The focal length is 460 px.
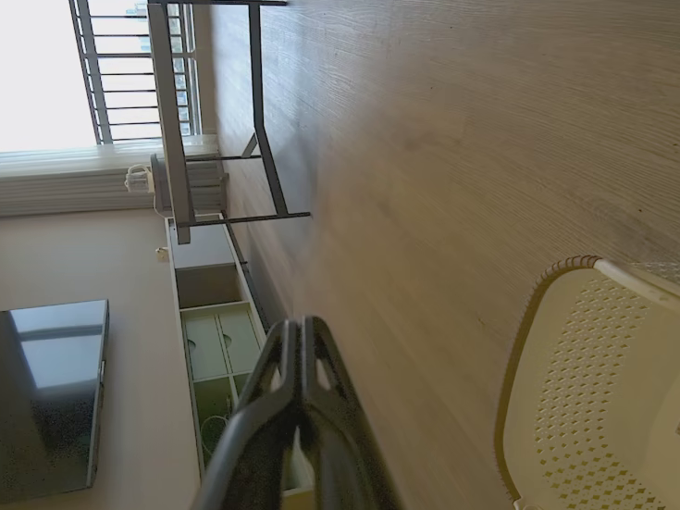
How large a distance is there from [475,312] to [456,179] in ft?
0.839

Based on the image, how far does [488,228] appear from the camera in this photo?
2.706 feet

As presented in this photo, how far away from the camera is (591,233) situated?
61.6cm

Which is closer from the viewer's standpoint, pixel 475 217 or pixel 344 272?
pixel 475 217

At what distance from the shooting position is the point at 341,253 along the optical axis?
1620 millimetres

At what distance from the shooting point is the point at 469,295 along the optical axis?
896mm

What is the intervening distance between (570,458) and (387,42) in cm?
100.7

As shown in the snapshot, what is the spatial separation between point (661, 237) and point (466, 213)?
381mm

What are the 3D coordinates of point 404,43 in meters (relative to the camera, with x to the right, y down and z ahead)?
(0.147, -0.490, 1.077)

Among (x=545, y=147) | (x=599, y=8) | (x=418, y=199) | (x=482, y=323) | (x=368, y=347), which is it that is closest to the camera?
(x=599, y=8)

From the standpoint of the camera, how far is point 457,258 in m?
0.927

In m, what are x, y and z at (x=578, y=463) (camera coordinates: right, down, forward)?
(0.250, 0.220, 0.504)

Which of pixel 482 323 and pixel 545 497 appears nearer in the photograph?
pixel 545 497

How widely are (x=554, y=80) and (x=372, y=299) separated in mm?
840

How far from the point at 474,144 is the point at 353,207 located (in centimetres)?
66.6

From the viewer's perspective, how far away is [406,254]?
1.141 metres

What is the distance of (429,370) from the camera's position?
1.062 meters

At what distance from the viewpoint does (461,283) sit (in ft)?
3.016

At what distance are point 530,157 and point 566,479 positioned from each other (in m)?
0.439

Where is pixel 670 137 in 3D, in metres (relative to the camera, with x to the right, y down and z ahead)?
(0.344, -0.123, 0.507)

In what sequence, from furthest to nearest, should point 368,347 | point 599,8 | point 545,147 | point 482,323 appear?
point 368,347, point 482,323, point 545,147, point 599,8

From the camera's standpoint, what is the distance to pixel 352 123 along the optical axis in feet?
4.617

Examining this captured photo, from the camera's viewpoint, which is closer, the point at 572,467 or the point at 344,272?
the point at 572,467
